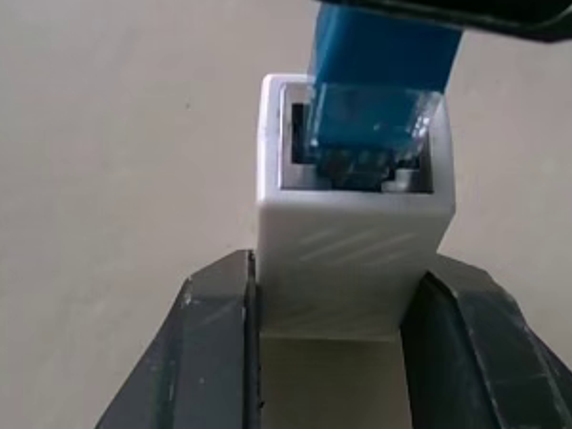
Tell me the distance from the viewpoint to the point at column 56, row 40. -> It's roughly 12.2 cm from the lens.
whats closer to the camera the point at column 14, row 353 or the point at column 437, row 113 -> The nearer one is the point at column 437, row 113.
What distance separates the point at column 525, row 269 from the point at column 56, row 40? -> It comes to 8.2 cm.
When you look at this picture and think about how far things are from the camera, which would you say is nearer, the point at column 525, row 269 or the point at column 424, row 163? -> It's the point at column 424, row 163.
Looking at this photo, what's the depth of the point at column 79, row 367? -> Around 10.0 cm.
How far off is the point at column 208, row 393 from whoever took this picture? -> Maybe 6.8 cm.
